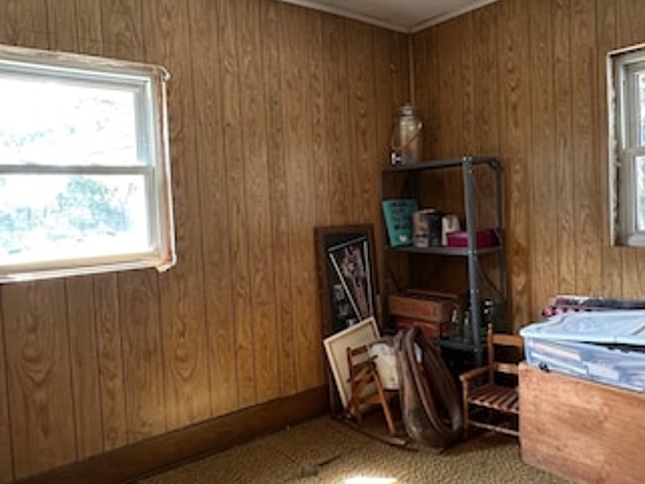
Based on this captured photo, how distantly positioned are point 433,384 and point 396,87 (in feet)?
5.88

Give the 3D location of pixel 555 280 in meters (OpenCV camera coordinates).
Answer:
(1.21, 0.19, 2.51)

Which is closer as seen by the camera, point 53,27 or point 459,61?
point 53,27

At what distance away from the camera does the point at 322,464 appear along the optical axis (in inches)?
95.0

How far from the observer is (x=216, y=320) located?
262cm

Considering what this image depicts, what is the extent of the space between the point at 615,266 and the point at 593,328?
0.44 metres

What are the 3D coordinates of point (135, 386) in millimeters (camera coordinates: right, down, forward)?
(-787, 626, 2431)

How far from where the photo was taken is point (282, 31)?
276 cm

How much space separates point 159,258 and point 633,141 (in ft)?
7.40

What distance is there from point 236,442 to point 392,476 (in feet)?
2.81

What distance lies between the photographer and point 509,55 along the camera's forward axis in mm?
2601

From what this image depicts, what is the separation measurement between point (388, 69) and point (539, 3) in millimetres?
984

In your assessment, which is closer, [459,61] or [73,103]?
[73,103]

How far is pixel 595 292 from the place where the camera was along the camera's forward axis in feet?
7.66

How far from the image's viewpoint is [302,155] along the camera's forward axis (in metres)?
2.85

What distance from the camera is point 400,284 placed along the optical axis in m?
3.23

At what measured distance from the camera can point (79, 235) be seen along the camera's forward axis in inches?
93.3

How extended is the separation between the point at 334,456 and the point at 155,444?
2.64 feet

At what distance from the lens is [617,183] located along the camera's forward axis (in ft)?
7.35

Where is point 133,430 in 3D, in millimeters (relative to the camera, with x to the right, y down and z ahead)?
(-794, 819, 2437)

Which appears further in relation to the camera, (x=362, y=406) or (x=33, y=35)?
(x=362, y=406)
